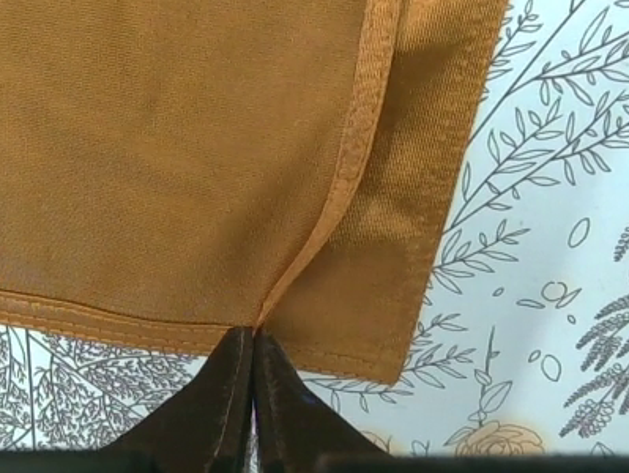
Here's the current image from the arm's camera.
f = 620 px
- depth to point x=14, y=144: 152 mm
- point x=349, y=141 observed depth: 149 mm
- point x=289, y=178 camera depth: 153 mm
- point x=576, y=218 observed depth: 157 mm
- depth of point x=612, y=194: 155 mm
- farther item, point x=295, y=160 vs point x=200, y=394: point x=295, y=160
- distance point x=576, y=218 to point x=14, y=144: 141 mm
